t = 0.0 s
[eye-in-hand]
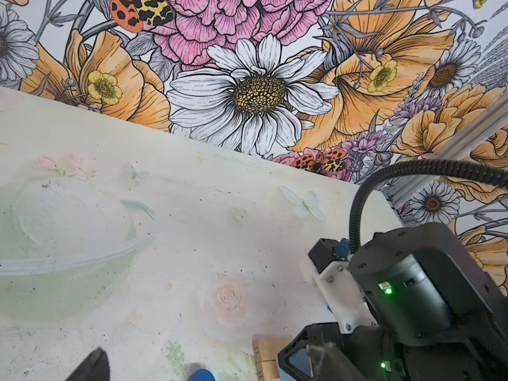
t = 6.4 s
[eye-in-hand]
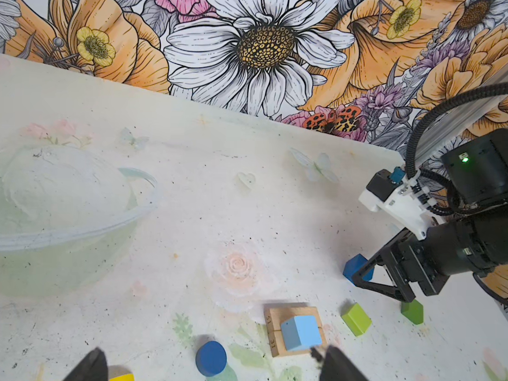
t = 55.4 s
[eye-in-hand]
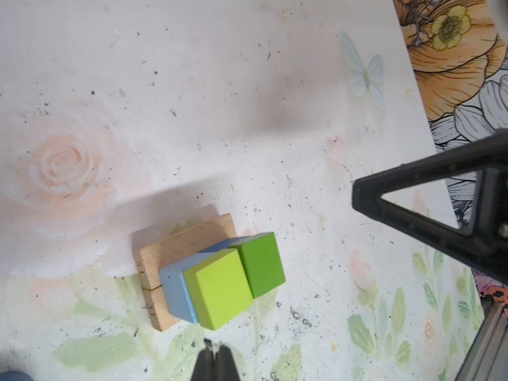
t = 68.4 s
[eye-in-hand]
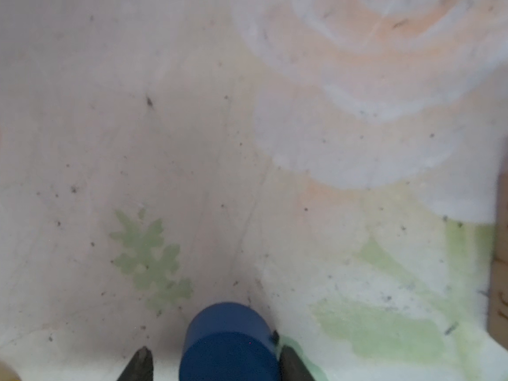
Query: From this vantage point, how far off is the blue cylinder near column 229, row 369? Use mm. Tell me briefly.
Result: Close to 83 millimetres.
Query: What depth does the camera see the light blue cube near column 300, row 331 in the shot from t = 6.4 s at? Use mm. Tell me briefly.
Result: I'd say 336 millimetres.
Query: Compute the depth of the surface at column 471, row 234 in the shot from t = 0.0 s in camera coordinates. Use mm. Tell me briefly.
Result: 801 millimetres or so.
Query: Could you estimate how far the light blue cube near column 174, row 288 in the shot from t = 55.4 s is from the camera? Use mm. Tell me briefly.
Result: About 165 millimetres.
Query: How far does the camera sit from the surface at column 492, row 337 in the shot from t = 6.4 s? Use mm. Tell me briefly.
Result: Approximately 580 millimetres.
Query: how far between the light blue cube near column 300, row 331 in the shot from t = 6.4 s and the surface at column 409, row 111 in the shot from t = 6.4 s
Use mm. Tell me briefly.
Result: Around 639 millimetres, point to point.
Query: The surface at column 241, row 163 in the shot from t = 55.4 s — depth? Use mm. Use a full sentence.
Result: The surface at column 241, row 163 in the shot from t = 55.4 s sits about 259 millimetres away.
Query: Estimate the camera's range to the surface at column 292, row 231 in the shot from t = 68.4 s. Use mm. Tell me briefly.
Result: I'd say 95 millimetres.
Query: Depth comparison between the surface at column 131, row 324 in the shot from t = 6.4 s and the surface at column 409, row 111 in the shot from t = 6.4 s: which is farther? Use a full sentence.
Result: The surface at column 409, row 111 in the shot from t = 6.4 s is further away.
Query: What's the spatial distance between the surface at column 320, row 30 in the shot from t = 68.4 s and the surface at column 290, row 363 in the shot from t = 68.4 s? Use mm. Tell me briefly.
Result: About 88 millimetres, straight-line.
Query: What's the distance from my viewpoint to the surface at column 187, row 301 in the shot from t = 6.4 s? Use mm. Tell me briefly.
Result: Approximately 337 millimetres.
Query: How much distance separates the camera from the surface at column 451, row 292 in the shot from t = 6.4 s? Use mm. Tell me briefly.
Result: 600 millimetres from the camera.
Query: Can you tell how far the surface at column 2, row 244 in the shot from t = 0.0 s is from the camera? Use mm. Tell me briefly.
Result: Looks like 302 millimetres.
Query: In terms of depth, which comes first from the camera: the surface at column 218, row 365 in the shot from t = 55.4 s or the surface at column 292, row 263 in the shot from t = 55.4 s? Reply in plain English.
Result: Closer: the surface at column 218, row 365 in the shot from t = 55.4 s
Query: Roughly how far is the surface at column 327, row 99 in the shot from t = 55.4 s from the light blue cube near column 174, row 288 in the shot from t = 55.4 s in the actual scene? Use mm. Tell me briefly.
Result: About 280 millimetres apart.
